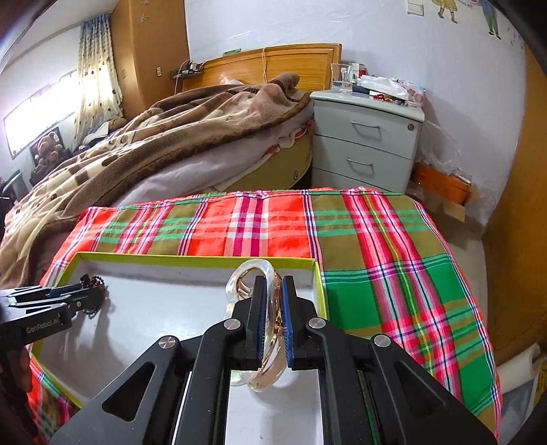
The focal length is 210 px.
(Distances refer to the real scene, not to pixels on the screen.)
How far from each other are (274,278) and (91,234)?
0.30m

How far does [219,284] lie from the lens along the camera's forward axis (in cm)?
17.3

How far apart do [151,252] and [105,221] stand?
14.3cm

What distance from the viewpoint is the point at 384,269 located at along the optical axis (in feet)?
0.57

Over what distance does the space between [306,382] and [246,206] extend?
0.636 feet

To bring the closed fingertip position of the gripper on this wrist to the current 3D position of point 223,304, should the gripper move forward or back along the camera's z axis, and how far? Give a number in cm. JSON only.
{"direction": "forward", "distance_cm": 3.3}

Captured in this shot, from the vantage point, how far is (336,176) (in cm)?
76.4

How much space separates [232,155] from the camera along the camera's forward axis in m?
0.52

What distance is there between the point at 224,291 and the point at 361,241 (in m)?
0.14

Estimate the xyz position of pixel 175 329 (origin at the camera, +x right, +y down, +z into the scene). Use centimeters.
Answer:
(-7.8, 8.1, 14.4)

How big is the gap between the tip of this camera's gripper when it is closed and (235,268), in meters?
0.04

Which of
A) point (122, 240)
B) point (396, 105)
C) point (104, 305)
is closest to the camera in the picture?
point (104, 305)

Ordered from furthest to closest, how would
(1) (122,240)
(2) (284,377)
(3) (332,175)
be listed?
(3) (332,175) > (1) (122,240) > (2) (284,377)

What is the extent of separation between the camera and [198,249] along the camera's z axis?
0.671 ft

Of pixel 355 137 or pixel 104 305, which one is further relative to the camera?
pixel 355 137

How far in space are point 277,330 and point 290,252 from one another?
0.324 ft

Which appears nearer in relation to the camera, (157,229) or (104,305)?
(104,305)

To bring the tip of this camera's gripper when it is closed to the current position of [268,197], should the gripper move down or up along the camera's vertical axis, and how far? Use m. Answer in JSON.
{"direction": "up", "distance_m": 0.077}

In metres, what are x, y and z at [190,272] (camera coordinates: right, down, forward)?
(-0.070, 0.036, 0.169)

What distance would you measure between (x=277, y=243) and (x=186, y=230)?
10.5 cm

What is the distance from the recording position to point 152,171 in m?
0.41

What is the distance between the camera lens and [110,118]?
5.139 ft

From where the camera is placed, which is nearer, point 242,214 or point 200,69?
point 242,214

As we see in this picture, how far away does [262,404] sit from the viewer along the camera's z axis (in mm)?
103

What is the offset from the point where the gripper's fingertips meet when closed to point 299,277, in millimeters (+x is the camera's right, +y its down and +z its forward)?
(21, 0, 30)

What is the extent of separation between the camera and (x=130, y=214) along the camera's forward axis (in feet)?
0.88

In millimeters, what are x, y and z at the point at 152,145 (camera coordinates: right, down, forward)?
(-301, -214, 440)
